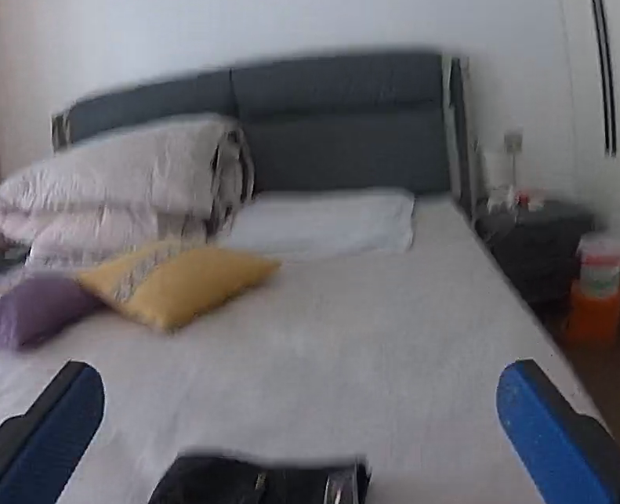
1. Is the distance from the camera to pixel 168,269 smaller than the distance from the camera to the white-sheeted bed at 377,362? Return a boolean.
false
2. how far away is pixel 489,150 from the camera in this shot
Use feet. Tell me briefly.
The distance from the camera to pixel 489,150 is 7.0 ft.
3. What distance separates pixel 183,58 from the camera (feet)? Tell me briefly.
The camera sees pixel 183,58 at a depth of 7.1 ft.
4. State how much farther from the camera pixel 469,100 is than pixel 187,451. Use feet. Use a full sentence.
The depth offset of pixel 469,100 relative to pixel 187,451 is 4.8 ft.
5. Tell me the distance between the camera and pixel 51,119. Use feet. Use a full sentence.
In this image, the depth of pixel 51,119 is roughly 7.6 ft.
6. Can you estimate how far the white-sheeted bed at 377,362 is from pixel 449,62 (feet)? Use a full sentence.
The white-sheeted bed at 377,362 lies at a distance from pixel 449,62 of about 5.5 ft.
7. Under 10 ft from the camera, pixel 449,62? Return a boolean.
true
